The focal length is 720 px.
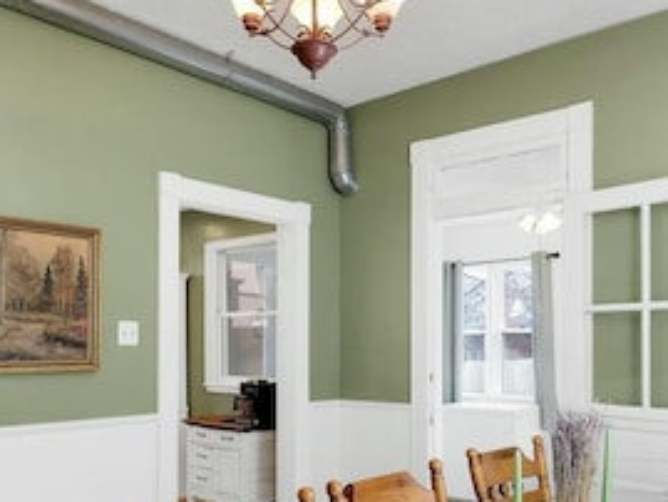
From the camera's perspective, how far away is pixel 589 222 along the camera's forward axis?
12.1ft

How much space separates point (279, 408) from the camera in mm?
4669

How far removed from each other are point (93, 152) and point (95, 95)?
11.1 inches

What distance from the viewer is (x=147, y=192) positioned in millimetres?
3862

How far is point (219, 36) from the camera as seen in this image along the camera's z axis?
3934mm

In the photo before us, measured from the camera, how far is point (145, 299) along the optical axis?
12.3 ft

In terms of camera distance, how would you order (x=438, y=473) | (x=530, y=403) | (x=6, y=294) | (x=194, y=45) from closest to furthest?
(x=438, y=473) → (x=6, y=294) → (x=194, y=45) → (x=530, y=403)

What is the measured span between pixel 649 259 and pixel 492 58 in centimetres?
149

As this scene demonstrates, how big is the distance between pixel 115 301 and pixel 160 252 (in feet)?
1.23

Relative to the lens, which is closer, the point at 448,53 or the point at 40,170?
the point at 40,170

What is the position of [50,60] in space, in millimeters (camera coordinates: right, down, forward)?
(-1325, -867, 3547)

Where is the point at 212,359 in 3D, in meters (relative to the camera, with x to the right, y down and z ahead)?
(-1.11, 1.01, 6.52)

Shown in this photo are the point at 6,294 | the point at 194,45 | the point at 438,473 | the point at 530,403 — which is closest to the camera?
the point at 438,473

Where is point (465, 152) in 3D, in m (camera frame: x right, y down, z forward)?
(0.78, -0.56, 4.36)

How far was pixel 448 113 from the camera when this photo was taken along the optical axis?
14.7ft

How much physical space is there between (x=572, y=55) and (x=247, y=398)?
3.28 meters

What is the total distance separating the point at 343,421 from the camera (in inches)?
188

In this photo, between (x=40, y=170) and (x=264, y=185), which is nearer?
(x=40, y=170)

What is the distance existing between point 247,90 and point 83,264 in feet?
4.73

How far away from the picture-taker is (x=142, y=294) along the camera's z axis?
375 cm

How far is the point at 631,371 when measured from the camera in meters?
3.46

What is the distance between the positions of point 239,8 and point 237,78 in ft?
6.31
